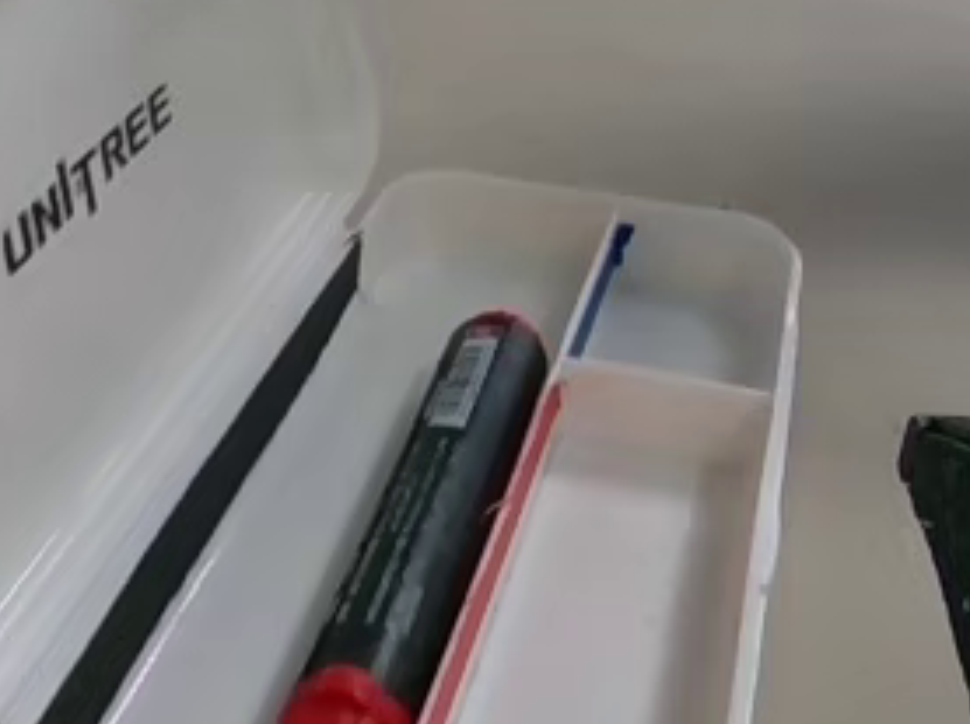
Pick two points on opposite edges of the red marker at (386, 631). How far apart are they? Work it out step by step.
Actual span ≈ 1.7 cm
Edge pixels: (332, 611), (444, 653)
Span in the image = √((444 - 332)² + (653 - 611)²) = 120 px
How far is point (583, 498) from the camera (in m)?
0.226
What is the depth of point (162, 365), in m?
0.229
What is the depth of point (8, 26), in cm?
19.2
